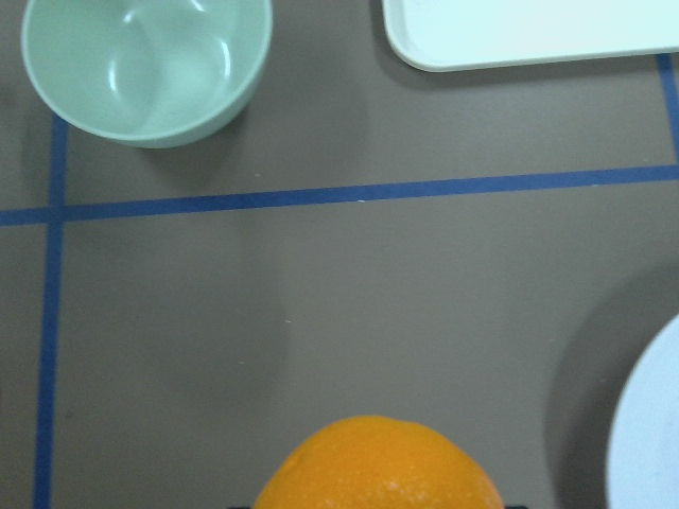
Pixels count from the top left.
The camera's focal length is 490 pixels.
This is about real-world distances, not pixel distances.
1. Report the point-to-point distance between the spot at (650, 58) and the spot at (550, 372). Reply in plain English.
The 3D distance between the spot at (650, 58) and the spot at (550, 372) comes to 21.9 centimetres.
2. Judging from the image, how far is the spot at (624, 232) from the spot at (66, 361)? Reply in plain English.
The distance from the spot at (624, 232) to the spot at (66, 361) is 35.0 centimetres.
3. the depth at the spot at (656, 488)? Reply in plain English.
The scene depth at the spot at (656, 488) is 26.0 centimetres.
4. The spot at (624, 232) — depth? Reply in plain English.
The scene depth at the spot at (624, 232) is 30.9 centimetres.
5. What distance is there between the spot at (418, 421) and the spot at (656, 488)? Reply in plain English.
The spot at (418, 421) and the spot at (656, 488) are 12.8 centimetres apart.
